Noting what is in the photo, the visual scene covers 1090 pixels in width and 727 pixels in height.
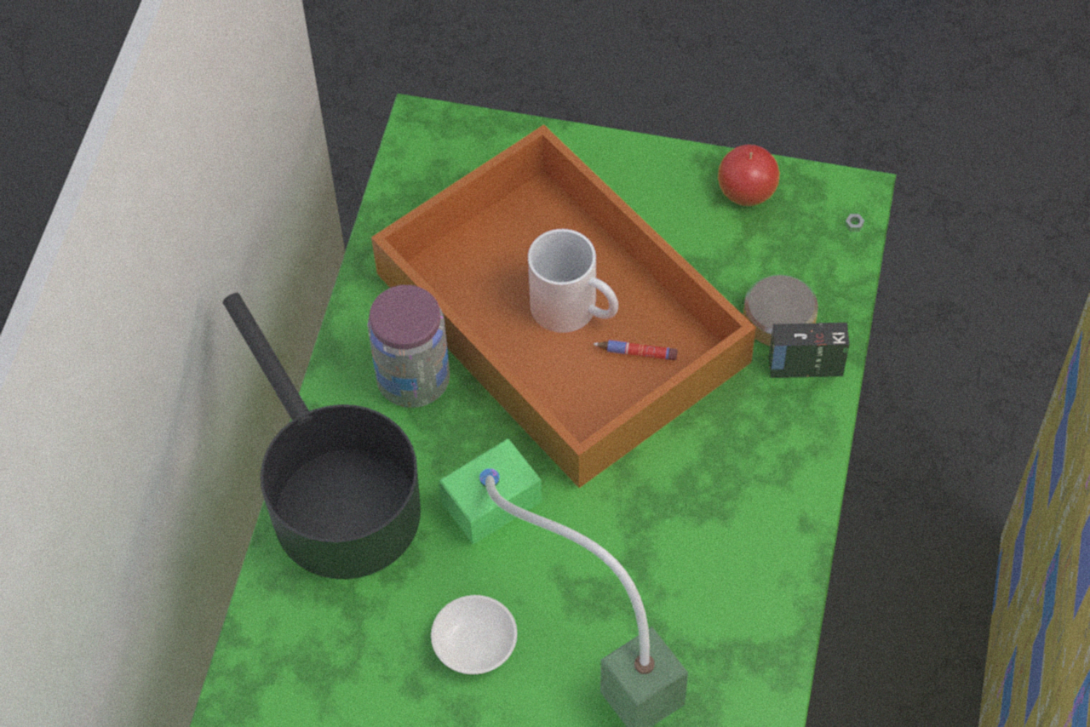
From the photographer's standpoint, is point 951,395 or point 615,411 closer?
point 615,411

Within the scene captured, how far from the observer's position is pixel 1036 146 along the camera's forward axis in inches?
145.76

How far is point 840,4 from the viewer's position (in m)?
3.88

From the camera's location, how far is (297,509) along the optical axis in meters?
2.35

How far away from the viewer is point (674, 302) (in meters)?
2.49

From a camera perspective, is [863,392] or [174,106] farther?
[863,392]

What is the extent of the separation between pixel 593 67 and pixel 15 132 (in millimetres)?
1044

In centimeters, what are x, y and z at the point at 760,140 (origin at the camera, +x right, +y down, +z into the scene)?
(38.2, -39.6, 372.1)

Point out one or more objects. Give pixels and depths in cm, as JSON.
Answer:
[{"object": "mug", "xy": [565, 282], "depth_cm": 250.0}, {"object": "can", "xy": [778, 304], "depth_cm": 244.5}]

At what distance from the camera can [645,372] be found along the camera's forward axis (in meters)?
2.44

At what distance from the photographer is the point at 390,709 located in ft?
7.30

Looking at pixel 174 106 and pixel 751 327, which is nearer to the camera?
pixel 174 106

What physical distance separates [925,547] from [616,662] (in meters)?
1.25

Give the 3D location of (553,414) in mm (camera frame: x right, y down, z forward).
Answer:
(9, 58, 2409)

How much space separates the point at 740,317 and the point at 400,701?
1.898 feet

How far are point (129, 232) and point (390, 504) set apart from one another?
452 mm

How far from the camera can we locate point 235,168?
2.42 meters

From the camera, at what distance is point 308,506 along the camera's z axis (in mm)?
2350
